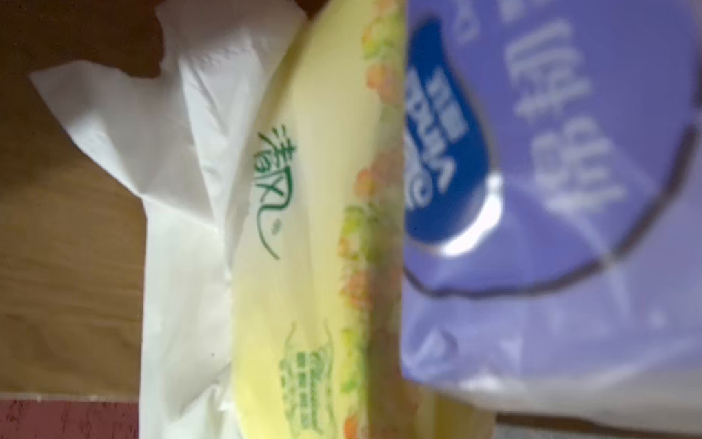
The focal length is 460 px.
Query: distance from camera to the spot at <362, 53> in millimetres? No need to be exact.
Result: 86
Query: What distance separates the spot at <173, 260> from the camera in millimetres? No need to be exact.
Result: 121
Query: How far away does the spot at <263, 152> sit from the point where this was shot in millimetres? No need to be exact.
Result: 109
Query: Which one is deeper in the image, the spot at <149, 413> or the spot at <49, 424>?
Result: spot at <49, 424>
